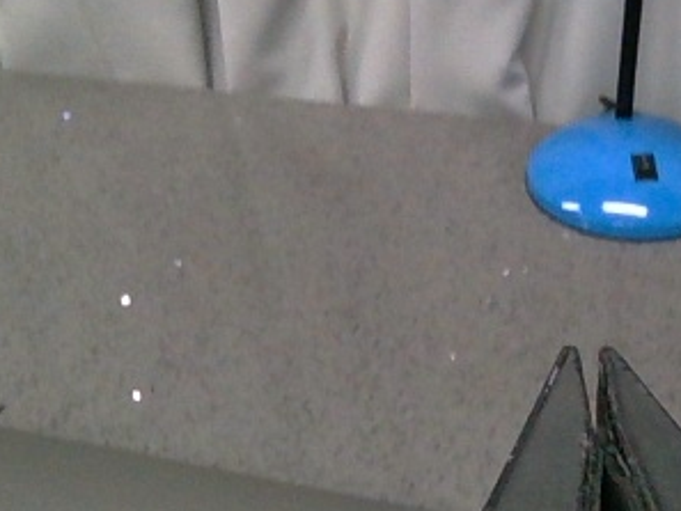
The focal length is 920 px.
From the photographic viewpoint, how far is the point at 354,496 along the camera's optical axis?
408 millimetres

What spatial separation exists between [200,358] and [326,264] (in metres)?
0.098

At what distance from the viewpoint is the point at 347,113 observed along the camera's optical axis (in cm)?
71.6

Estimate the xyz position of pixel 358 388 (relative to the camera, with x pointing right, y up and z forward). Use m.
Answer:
(0.011, -0.066, 0.471)

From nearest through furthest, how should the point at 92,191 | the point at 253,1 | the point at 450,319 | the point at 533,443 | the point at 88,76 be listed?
1. the point at 533,443
2. the point at 450,319
3. the point at 92,191
4. the point at 253,1
5. the point at 88,76

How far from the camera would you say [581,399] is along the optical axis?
8.8 centimetres

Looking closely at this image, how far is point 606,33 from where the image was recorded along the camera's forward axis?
0.619 m

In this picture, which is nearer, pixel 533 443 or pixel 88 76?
pixel 533 443

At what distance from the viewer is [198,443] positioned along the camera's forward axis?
45.6 centimetres

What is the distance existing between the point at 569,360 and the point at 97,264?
51.8 centimetres

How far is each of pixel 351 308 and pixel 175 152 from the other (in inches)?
9.16

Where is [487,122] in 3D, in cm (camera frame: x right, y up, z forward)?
(11.1, 10.1, 68.1)

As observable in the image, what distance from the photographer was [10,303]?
562 mm

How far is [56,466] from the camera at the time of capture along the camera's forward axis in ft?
1.454

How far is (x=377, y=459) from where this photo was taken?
43.3 cm

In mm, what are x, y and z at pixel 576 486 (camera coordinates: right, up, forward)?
(20, -19, 76)

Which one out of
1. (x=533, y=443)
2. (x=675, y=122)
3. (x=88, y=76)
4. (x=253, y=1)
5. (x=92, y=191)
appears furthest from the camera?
(x=88, y=76)

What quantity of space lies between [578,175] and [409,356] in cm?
17.8

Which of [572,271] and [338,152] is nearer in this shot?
[572,271]

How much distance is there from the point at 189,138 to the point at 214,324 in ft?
0.726

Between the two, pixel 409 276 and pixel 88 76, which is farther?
pixel 88 76

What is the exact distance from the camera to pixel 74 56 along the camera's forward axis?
795mm

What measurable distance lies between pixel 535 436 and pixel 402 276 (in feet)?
1.513
